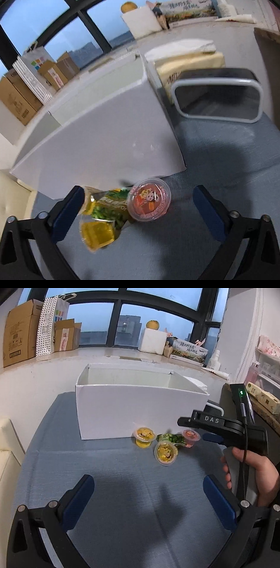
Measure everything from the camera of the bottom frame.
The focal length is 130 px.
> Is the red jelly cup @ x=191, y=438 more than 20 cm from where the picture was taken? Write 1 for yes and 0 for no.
1
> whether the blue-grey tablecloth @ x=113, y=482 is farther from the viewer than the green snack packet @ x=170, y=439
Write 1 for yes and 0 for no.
0
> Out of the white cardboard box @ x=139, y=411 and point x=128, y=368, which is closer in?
white cardboard box @ x=139, y=411
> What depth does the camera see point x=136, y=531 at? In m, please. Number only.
0.140
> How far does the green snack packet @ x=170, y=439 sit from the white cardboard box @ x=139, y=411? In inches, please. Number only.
3.3
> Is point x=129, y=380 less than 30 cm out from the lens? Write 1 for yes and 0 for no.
0
